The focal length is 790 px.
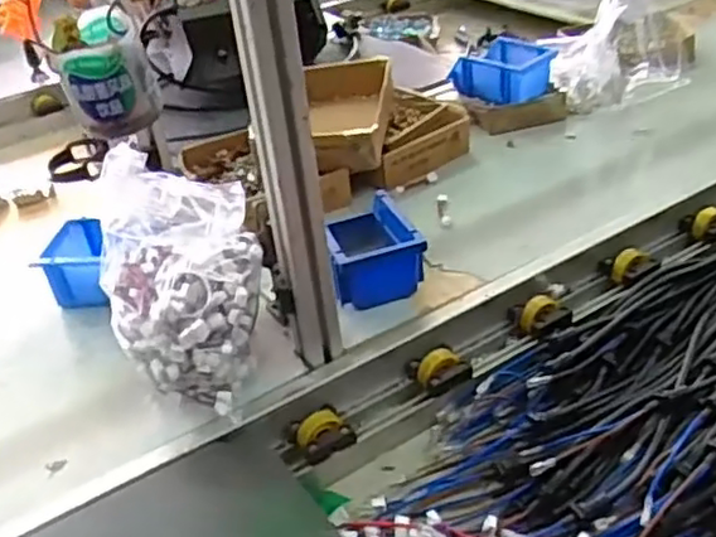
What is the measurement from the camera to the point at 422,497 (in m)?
0.74

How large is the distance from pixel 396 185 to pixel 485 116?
0.23 meters

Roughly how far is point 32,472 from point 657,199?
81.2 cm

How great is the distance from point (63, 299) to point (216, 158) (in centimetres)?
31.8

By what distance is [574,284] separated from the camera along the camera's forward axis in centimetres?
94.0

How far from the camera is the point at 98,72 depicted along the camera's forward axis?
1.729 ft

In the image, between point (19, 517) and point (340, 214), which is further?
point (340, 214)

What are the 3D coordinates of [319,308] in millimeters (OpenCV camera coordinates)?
(-38, 39, 778)

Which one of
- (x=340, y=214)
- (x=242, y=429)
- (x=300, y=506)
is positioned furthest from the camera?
(x=340, y=214)

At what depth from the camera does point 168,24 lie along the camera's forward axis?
1368 millimetres

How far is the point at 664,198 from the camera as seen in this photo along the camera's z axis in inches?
41.17

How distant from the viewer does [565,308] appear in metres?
0.90

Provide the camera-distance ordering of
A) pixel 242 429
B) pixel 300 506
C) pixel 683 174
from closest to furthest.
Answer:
pixel 300 506 → pixel 242 429 → pixel 683 174

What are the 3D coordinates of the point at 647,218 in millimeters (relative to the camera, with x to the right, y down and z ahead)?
(369, -63, 1002)

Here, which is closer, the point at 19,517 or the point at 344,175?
the point at 19,517

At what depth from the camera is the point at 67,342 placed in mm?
919

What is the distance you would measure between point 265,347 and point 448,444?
0.706 feet

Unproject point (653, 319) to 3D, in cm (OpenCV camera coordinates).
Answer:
(33.0, 5.7, 87.7)

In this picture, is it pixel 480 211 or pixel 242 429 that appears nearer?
pixel 242 429

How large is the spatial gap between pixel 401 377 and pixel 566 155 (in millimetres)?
516

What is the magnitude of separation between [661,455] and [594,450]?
6.0 cm

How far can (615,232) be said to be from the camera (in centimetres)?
97.6

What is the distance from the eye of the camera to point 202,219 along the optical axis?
2.493 ft
